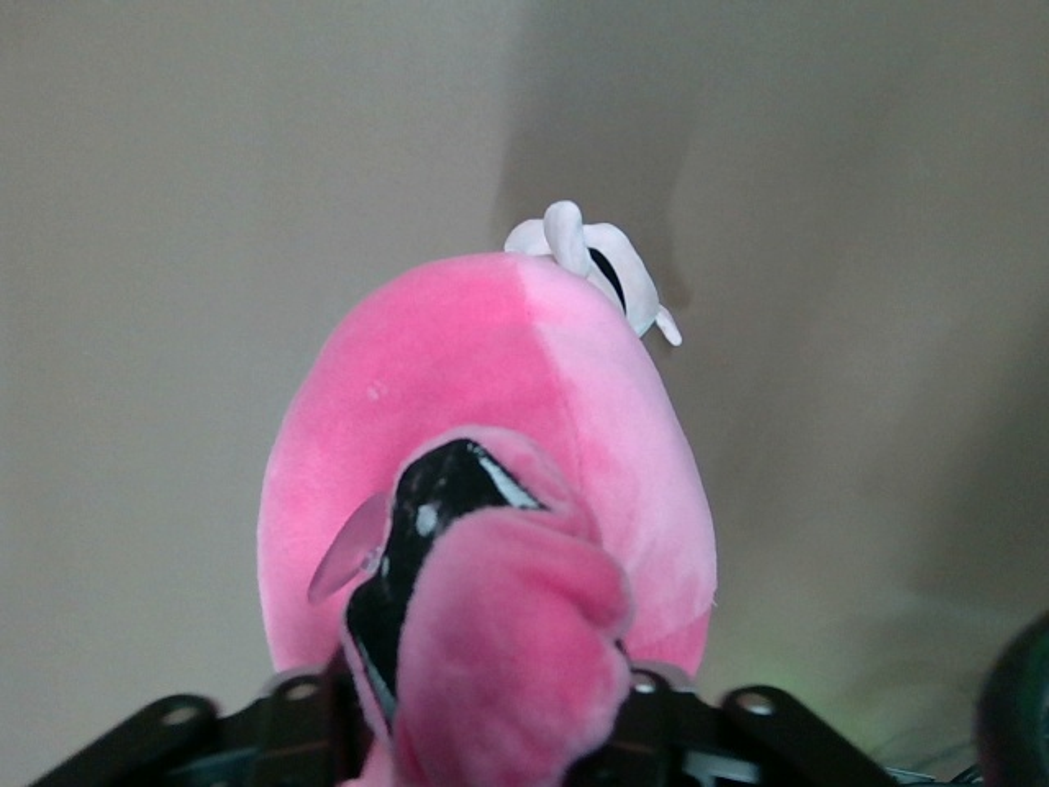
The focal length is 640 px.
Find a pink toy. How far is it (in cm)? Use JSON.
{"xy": [482, 479], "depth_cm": 11.9}
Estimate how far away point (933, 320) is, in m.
0.50
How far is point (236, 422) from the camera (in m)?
0.52
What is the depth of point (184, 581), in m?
0.60
